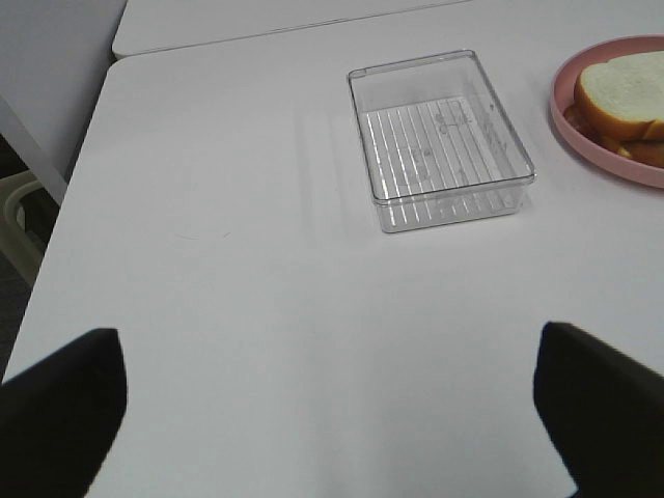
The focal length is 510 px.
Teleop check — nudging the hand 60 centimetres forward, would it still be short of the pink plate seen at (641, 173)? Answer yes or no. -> no
